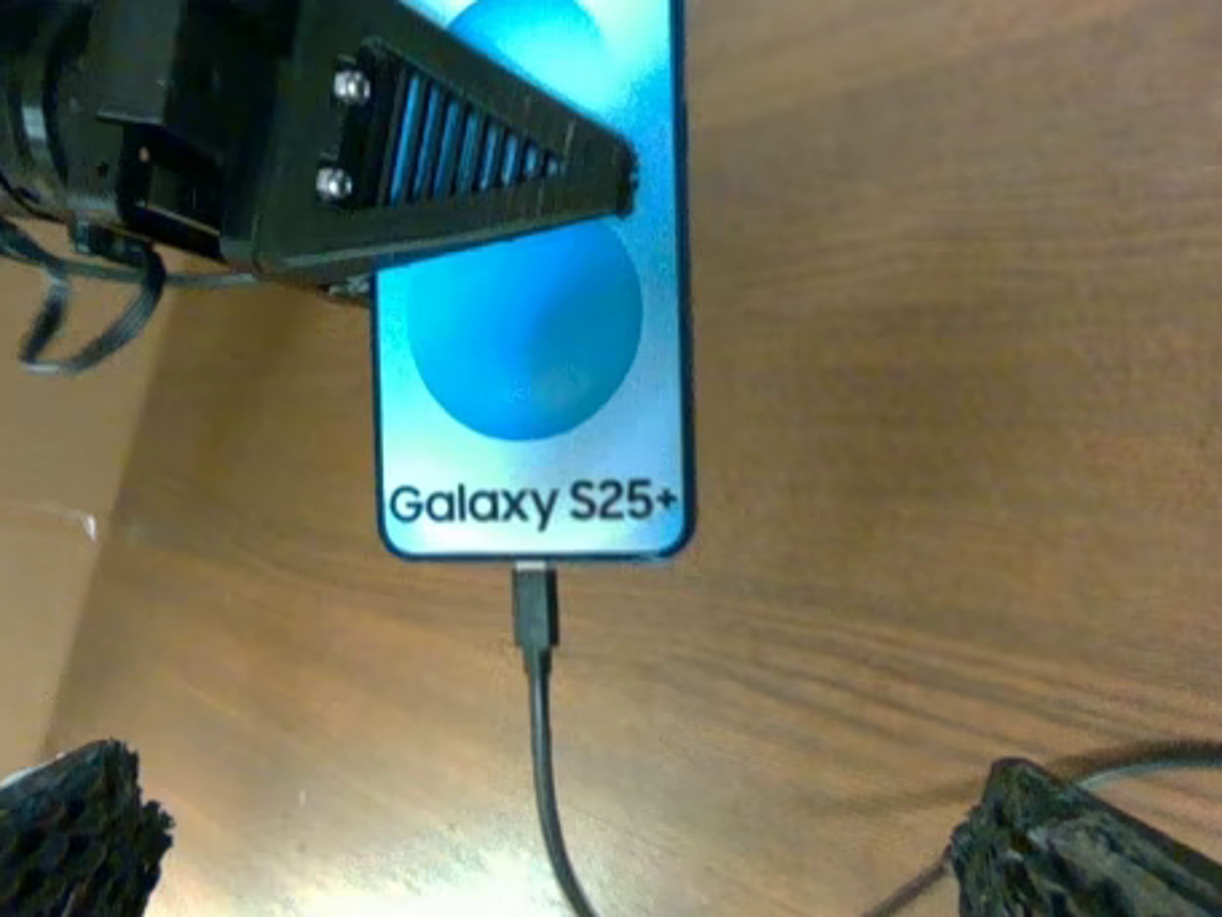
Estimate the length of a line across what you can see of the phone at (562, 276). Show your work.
Physical size ≈ 7.1 cm
Opposite edges: (380, 281), (688, 273)
Apparent size = √((688 − 380)² + (281 − 273)²) = 308 px
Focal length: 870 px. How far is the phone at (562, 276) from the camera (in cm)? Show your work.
Depth = focal length × physical size ÷ apparent size = 870 × 7.1 ÷ 308 = 20.1 cm
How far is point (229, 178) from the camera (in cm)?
18.8
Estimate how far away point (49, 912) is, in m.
0.079
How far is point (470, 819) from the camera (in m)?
0.430
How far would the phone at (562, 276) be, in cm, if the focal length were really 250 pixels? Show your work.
Depth = focal length × physical size ÷ apparent size = 250 × 7.1 ÷ 308 = 5.8 cm
